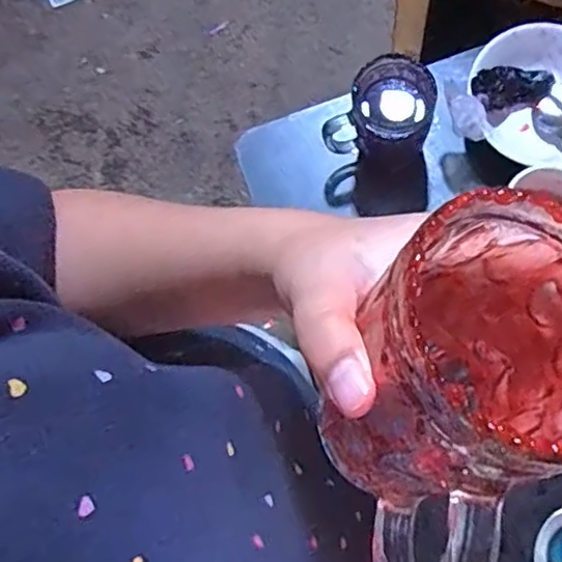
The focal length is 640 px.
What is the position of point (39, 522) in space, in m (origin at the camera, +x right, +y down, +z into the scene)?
(-0.074, 0.074, 0.233)

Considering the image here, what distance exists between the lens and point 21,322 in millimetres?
289

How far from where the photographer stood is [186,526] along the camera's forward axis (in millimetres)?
273

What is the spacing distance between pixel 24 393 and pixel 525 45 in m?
0.575

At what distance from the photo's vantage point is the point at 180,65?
1.434 metres

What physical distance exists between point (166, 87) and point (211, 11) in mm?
213

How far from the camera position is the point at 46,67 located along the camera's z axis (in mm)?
1463

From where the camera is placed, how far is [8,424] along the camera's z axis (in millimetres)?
238

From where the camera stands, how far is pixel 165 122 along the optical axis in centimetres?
143.9

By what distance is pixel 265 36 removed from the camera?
4.736 ft

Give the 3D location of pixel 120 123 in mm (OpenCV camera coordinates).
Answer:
(-341, -350, 1433)

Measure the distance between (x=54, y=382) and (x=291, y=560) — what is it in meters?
0.149

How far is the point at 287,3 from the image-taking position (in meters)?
1.453

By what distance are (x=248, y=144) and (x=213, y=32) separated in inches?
34.19

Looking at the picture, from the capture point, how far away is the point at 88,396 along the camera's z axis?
0.264m

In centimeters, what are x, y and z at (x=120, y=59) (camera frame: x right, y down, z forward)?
(-34.9, -49.8, 144.1)

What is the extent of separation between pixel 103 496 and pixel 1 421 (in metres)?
0.044
